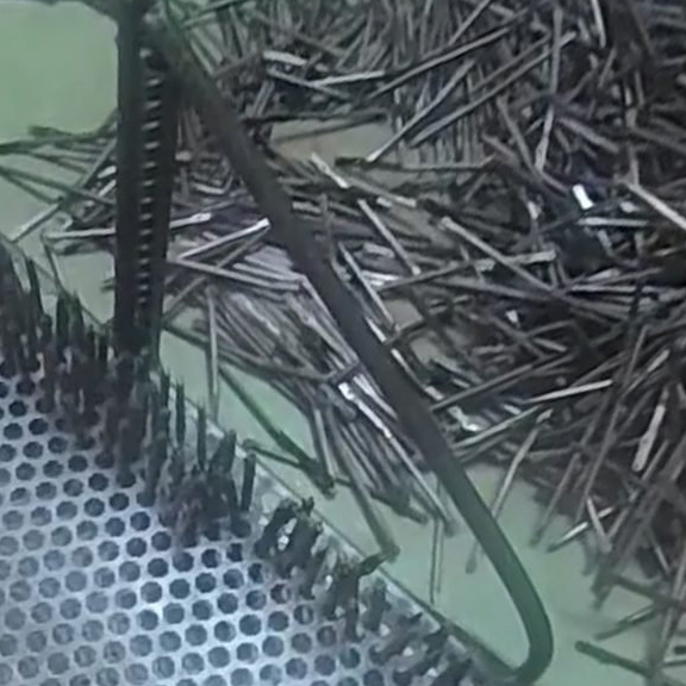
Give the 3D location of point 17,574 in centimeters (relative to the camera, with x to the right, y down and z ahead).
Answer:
(-12.2, 8.5, 32.3)

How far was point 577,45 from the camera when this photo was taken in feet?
1.899

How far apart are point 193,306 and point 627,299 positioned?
20.9 cm

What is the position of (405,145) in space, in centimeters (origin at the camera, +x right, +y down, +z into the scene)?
(3.0, -10.6, 57.8)

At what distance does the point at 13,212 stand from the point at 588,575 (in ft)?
1.188

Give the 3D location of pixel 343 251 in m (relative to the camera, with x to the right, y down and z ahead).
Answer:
(-0.003, -0.045, 0.529)

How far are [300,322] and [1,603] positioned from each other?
0.224 metres

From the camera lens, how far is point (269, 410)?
1.570ft

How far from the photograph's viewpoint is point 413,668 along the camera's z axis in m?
0.340

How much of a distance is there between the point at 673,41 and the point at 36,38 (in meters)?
0.350

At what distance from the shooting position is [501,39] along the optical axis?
609 millimetres

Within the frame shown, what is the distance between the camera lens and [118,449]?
358mm

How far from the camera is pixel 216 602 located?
0.335m

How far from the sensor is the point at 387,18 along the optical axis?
0.628m

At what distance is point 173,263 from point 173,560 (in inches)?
7.84

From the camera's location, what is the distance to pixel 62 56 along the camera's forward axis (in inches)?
22.55

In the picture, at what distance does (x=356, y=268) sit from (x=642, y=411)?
0.532 feet

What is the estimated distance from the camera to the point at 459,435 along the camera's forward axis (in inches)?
18.89
